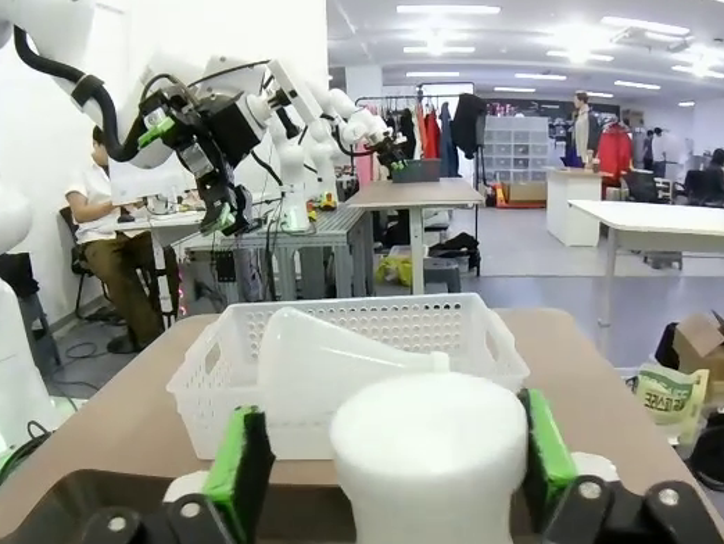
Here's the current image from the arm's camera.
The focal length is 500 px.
[request] Of the two, the upright flask located at (430,489) and the spot at (552,150), which one is farther back?
[reply] spot at (552,150)
[request] what is distance of the spot at (698,436) to the camera
[metres]
[reply] 1.39
[request] Estimate depth: the spot at (530,118). [metres]
[reply] 5.56
[request] How far into the scene is the spot at (591,286), counting from the camera? [metres]
[reply] 3.63
[request] Which object lies further away from the lens, the spot at (585,89) or the spot at (717,52)?
[reply] spot at (585,89)
